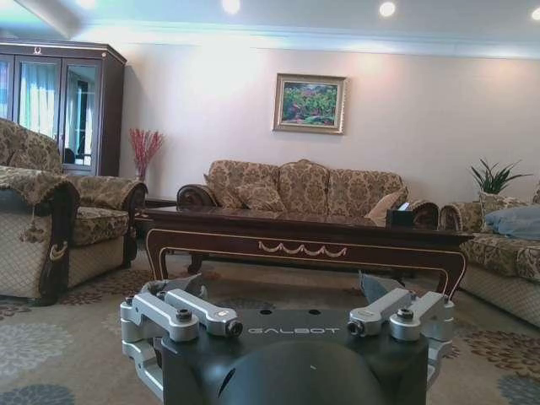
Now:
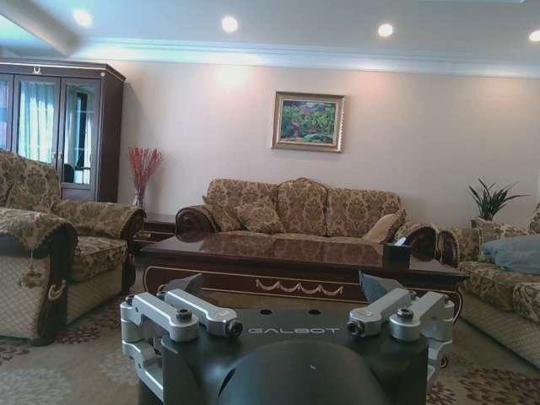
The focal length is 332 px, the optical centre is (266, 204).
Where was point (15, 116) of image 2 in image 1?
[16, 97]
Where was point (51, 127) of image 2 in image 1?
[51, 108]
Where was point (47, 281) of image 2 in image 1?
[49, 240]
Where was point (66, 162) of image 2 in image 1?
[67, 144]
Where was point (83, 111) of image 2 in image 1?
[84, 92]
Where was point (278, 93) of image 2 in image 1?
[279, 75]
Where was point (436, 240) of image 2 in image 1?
[438, 216]
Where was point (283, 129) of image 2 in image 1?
[284, 111]
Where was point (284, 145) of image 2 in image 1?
[285, 127]
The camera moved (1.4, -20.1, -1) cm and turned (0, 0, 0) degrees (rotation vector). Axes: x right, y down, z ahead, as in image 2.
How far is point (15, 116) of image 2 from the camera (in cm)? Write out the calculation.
Match in image 1: (16, 97)
Lens distortion: small
With the camera's turn undone = (16, 97) rotated by (0, 0, 0) degrees = (16, 97)
Shift in y = 97 - 116 = -19 px
Pixels from centre = 97 - 204 = -107 px
Depth = (focal length * move down - pixels from centre * move ahead) / shift = (332 * (-20.1) - (-107) * (-1)) / (-19) = (-6673.2 - 107) / (-19) = -6780.2 / (-19) = 356.9 cm
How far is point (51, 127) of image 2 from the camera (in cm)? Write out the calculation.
Match in image 1: (51, 108)
Lens distortion: small
With the camera's turn undone = (51, 108) rotated by (0, 0, 0) degrees = (51, 108)
Shift in y = 108 - 127 = -19 px
Pixels from centre = 108 - 204 = -96 px
Depth = (focal length * move down - pixels from centre * move ahead) / shift = (332 * (-20.1) - (-96) * (-1)) / (-19) = (-6673.2 - 96) / (-19) = -6769.2 / (-19) = 356.3 cm
